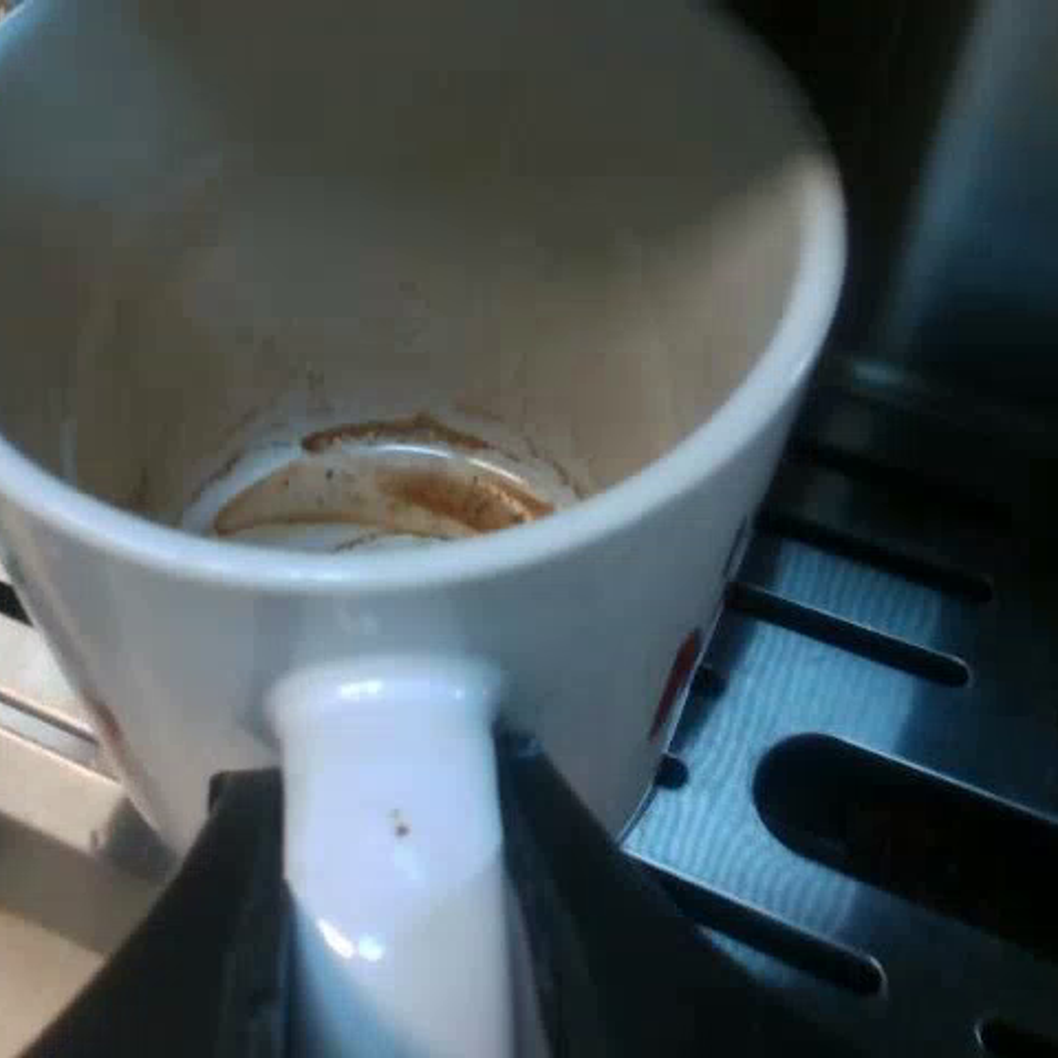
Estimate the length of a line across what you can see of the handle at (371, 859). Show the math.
Actual span: about 1.6 cm
Opposite edges: (285, 863), (501, 854)
Span in the image = sqrt((501 - 285)^2 + (863 - 854)^2) = 216 px
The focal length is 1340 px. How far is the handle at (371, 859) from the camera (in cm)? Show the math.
Distance = focal length * actual span / span in the image = 1340 * 1.6 / 216 = 9.9 cm
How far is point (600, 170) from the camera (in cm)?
15.5
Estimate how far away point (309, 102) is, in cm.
15.7
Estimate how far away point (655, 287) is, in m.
0.157
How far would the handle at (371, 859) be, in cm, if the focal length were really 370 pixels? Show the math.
Distance = focal length * actual span / span in the image = 370 * 1.6 / 216 = 2.7 cm
